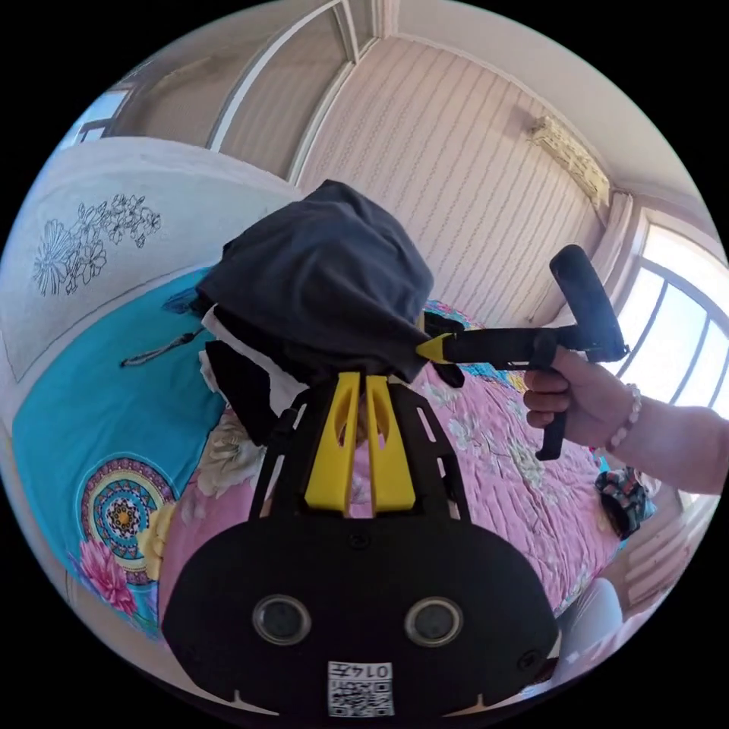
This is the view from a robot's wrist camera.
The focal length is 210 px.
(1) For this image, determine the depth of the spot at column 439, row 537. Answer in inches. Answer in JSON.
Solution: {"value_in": 1.8}
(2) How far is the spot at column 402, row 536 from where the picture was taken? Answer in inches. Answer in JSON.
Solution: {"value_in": 1.8}
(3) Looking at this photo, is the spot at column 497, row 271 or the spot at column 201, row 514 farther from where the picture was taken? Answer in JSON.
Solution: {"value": "spot at column 497, row 271"}
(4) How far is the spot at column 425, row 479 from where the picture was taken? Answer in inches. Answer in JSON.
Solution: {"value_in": 2.6}
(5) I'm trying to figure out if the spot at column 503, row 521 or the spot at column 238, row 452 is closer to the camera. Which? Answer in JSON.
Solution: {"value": "spot at column 238, row 452"}
